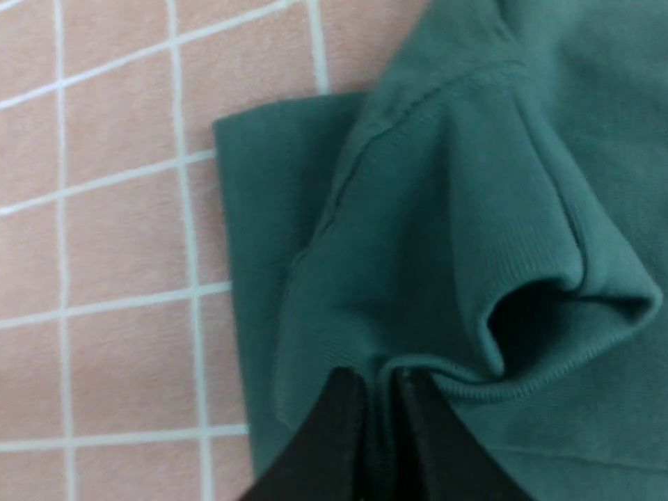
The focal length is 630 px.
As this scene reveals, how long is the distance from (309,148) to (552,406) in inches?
3.34

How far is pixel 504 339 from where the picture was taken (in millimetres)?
129

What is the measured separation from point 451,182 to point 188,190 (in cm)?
7.9

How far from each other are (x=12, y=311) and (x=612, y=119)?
0.180 meters

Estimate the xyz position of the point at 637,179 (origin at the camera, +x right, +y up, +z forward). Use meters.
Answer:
(0.063, 0.015, 0.128)

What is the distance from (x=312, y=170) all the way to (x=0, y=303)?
0.115m

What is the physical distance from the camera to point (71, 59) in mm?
208

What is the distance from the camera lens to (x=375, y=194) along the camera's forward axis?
0.144m

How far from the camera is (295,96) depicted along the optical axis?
16.9 cm

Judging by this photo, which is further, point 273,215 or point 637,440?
point 273,215

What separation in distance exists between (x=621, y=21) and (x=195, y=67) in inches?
4.49

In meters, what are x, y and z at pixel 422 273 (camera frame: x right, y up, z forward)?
(0.020, -0.005, 0.140)

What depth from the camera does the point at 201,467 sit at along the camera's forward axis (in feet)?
0.538

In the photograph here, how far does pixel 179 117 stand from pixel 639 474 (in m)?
0.148

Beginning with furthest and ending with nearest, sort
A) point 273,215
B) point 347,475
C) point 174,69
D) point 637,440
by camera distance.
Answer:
point 174,69
point 273,215
point 637,440
point 347,475

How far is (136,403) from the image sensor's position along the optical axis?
0.577 ft

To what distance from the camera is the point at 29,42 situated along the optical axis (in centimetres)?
21.8

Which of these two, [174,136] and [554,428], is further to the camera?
[174,136]

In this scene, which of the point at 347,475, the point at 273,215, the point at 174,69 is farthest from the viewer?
the point at 174,69

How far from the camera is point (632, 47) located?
0.430 feet

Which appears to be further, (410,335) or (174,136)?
(174,136)

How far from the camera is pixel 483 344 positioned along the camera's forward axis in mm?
121

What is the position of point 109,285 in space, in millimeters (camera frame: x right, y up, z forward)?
(-65, -10, 187)
